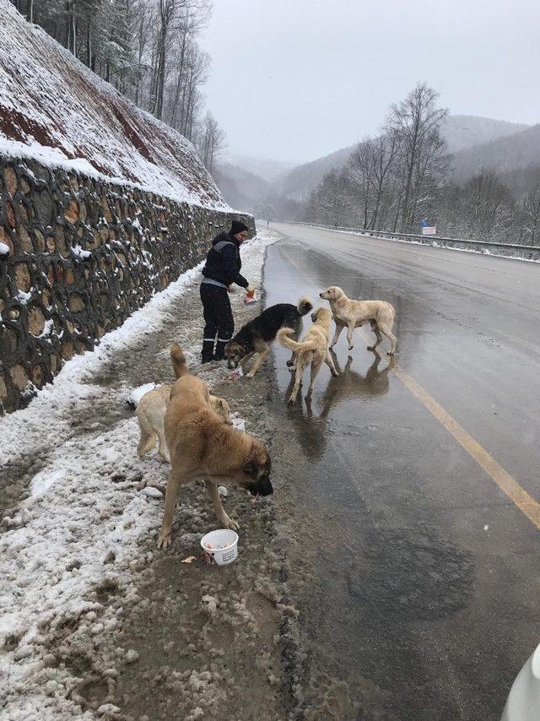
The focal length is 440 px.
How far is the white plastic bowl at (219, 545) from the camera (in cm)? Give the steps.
Endpoints: (200, 546), (238, 546)
Real size ≈ 24.4 cm
Size in the image = 238 - 200 = 38 px
Distance = focal length · real size / size in the image = 440 · 24.4 / 38 = 282.5 cm
